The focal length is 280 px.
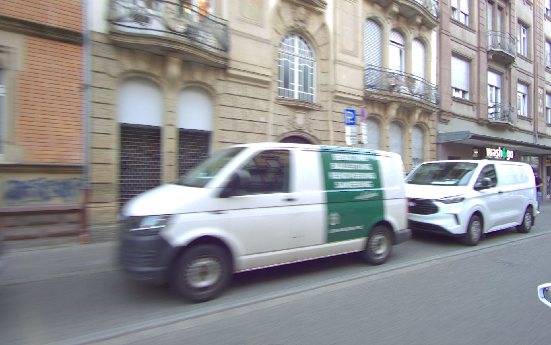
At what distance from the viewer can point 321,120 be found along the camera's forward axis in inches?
368

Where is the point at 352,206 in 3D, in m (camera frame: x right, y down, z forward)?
(1.18, 0.48, 4.44)

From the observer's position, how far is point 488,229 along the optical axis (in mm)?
7723

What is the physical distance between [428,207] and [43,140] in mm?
8150

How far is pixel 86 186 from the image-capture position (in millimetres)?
5941

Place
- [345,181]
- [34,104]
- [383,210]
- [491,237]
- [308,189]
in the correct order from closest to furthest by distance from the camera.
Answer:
[308,189], [345,181], [383,210], [34,104], [491,237]

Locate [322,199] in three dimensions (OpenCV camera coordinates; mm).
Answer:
(664, 357, 4142)

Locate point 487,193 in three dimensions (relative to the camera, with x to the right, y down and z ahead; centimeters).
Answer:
(496, 42, 668)

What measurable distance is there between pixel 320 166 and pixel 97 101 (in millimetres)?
5033

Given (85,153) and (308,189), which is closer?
(308,189)

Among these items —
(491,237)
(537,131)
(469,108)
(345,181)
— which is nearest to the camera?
(345,181)

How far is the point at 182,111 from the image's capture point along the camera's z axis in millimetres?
7175

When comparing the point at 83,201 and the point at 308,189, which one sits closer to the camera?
the point at 308,189

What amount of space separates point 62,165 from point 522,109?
77.6 feet

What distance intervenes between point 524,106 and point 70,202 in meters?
23.7

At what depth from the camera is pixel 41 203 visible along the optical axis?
5.55 metres

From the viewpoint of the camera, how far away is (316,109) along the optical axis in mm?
9284

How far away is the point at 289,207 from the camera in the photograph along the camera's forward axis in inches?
150

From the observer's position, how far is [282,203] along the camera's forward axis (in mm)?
3792

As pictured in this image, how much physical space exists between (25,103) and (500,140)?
17.2 metres

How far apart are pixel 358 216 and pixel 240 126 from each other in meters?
4.39

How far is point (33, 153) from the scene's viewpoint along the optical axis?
5500 millimetres

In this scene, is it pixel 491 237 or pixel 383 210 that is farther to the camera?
pixel 491 237
